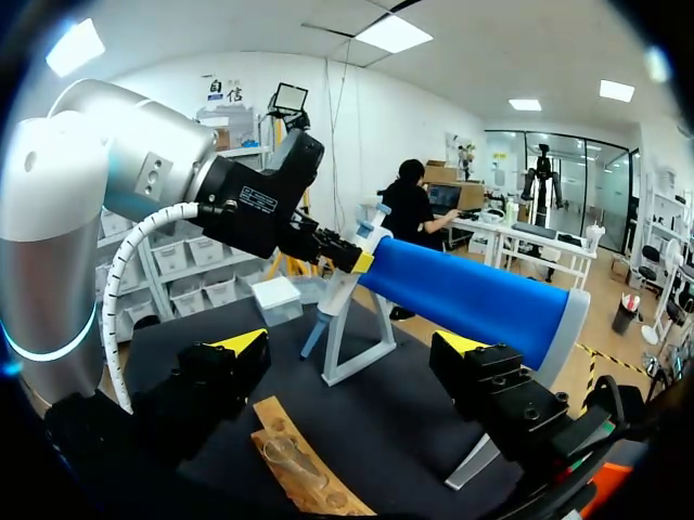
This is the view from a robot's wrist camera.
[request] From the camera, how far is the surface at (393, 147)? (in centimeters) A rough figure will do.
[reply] about 298 cm
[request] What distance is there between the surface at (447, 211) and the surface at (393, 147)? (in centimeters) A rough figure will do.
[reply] about 162 cm
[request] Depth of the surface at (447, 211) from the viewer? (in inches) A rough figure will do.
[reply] about 73 in
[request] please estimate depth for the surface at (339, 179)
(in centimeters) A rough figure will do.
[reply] about 262 cm
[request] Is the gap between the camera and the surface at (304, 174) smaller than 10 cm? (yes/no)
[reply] no
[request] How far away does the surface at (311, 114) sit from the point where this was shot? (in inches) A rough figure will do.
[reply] about 86 in
